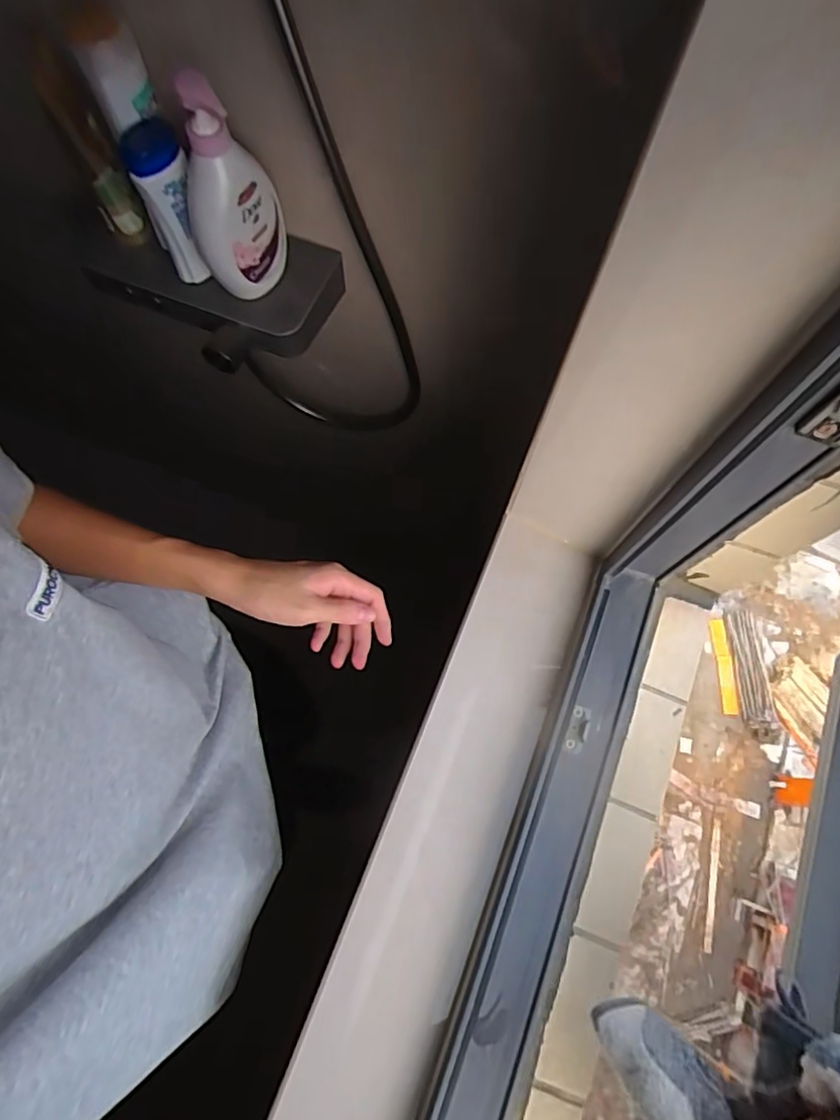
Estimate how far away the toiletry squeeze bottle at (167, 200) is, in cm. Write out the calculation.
Edge pixels: (137, 122), (210, 278)
Actual size ≈ 18.0 cm
Size in pixels = √((210 - 137)² + (278 - 122)²) = 172 px
Focal length ≈ 590 px
Distance from the camera = focal length × actual size / size in pixels = 590 × 18.0 / 172 = 61.7 cm
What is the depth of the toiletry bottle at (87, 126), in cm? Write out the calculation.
Edge pixels: (34, 35), (140, 238)
Actual size ≈ 23.9 cm
Size in pixels = √((140 - 34)² + (238 - 35)²) = 229 px
Distance from the camera = focal length × actual size / size in pixels = 590 × 23.9 / 229 = 61.6 cm
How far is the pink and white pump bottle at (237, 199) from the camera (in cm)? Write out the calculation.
Edge pixels: (196, 70), (254, 300)
Actual size ≈ 23.7 cm
Size in pixels = √((254 - 196)² + (300 - 70)²) = 237 px
Distance from the camera = focal length × actual size / size in pixels = 590 × 23.7 / 237 = 59.0 cm
